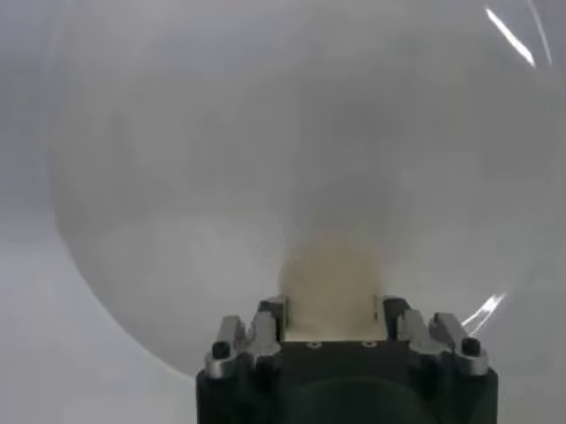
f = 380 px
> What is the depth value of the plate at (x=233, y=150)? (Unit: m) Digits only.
0.240
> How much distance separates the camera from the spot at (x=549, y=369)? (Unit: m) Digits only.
0.278
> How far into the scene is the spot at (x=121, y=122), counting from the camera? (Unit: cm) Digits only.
23.3
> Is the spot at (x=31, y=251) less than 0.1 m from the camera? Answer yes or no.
No.
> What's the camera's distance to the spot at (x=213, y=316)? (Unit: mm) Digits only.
254
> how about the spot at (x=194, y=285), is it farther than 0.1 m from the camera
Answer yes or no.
Yes.
